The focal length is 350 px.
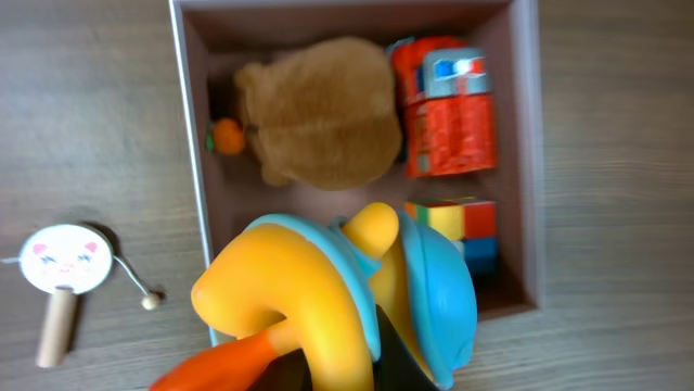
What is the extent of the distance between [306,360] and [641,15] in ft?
1.36

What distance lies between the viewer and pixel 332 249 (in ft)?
0.26

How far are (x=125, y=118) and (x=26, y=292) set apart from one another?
0.461 ft

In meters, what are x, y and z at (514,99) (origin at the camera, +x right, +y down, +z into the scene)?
(0.098, -0.057, 0.206)

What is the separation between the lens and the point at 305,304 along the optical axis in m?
0.07

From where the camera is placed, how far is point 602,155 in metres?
0.32

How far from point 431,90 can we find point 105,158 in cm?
22.8

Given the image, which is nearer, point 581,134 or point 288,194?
point 288,194

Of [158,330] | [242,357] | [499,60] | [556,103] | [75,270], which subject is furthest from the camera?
[556,103]

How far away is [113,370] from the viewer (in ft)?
0.85

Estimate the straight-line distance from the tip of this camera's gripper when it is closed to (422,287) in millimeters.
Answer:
25

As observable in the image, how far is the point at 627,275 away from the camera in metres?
0.33

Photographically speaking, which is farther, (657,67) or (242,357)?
(657,67)

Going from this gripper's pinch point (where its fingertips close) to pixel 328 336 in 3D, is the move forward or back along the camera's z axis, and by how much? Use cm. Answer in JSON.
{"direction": "back", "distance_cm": 2.7}

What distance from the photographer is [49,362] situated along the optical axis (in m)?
0.24

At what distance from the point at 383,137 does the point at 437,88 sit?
47 millimetres

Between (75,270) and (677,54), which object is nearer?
(75,270)

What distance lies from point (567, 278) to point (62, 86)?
43.3 centimetres

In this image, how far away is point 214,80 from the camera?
0.24 m

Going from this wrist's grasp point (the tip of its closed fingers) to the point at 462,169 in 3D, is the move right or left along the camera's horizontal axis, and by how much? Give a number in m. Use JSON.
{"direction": "right", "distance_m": 0.073}

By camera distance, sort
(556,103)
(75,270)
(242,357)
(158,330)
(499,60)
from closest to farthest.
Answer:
(242,357)
(499,60)
(75,270)
(158,330)
(556,103)

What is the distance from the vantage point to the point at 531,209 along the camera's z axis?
8.29 inches

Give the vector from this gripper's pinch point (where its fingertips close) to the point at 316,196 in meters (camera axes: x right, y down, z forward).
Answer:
(-0.023, -0.034, 0.179)

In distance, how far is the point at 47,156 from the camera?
241 millimetres

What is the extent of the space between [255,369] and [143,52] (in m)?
0.26

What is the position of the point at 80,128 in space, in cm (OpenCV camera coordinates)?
(-18.6, -4.7, 24.3)

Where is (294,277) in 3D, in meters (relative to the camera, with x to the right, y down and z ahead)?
(-0.011, 0.017, 0.073)
